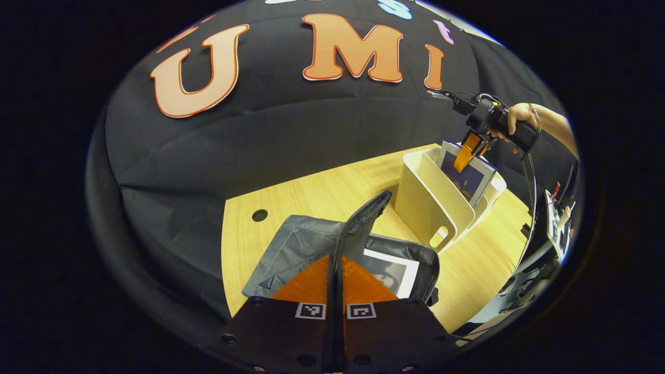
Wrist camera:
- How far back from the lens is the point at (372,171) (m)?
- 0.667 m
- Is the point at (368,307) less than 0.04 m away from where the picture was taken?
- No
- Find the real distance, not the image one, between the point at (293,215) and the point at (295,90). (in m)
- 0.408 m
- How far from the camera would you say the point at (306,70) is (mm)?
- 339 mm
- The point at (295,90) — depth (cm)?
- 37.8 cm
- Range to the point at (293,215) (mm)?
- 460 mm
